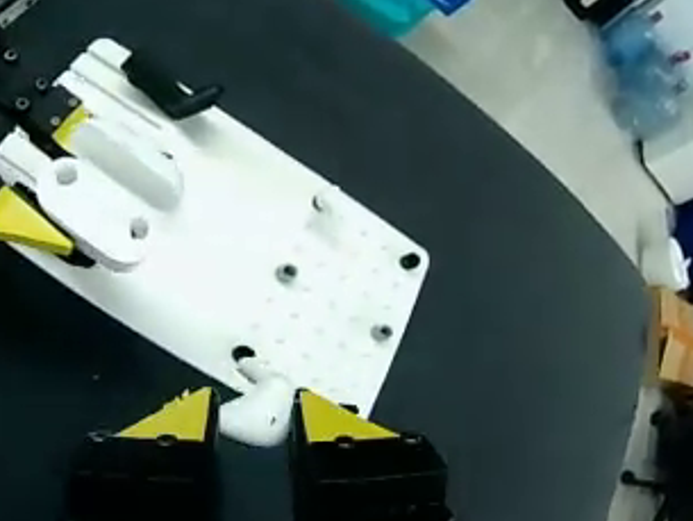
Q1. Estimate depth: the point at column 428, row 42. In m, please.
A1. 1.655 m

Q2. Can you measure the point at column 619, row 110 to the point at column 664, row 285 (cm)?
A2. 103.2 cm

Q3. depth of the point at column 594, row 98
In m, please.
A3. 2.252 m

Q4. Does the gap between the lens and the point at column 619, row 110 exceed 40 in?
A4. yes

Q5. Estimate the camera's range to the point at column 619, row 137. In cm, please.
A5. 228.7 cm

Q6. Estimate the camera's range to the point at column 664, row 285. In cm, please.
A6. 192.5 cm

